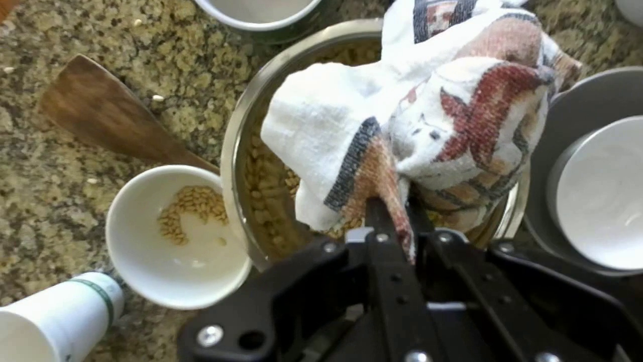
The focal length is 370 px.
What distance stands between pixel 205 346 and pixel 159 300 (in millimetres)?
283

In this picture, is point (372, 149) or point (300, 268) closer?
point (300, 268)

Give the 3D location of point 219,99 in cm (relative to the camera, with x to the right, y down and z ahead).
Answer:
(-10.3, -8.0, 36.2)

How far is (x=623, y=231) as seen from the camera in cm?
31.5

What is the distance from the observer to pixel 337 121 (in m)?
0.147

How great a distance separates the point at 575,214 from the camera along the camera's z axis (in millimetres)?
304

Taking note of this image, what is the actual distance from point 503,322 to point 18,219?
47.2 cm

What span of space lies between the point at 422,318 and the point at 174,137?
0.344m

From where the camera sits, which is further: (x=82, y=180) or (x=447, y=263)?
(x=82, y=180)

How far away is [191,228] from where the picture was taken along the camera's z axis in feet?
1.222

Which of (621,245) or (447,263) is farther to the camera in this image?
(621,245)

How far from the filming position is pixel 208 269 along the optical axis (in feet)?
1.222

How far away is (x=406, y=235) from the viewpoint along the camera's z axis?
0.449 ft

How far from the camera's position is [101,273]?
1.288 feet

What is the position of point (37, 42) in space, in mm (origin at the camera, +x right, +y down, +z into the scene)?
(-278, -135, 358)

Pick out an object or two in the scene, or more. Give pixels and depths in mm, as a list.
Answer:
- towel [331,110]: 146 mm

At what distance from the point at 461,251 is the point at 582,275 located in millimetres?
33

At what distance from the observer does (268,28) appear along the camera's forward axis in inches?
10.44
